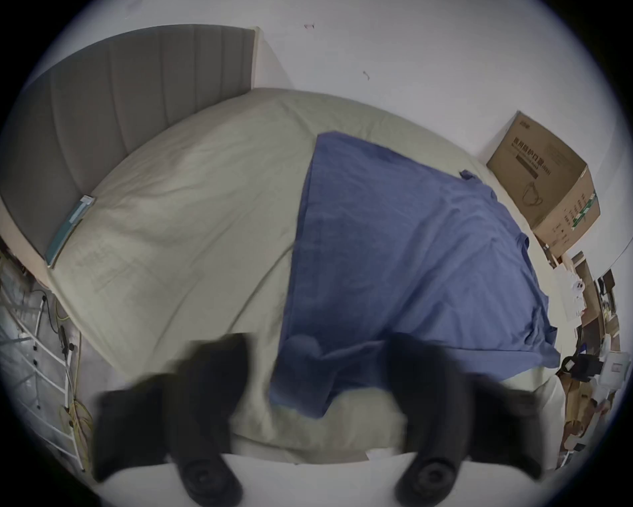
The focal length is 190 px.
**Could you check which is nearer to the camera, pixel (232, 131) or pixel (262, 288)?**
Pixel (262, 288).

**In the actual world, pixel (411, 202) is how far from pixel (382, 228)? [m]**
About 0.096 m.

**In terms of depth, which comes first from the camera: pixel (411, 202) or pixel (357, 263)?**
Pixel (357, 263).

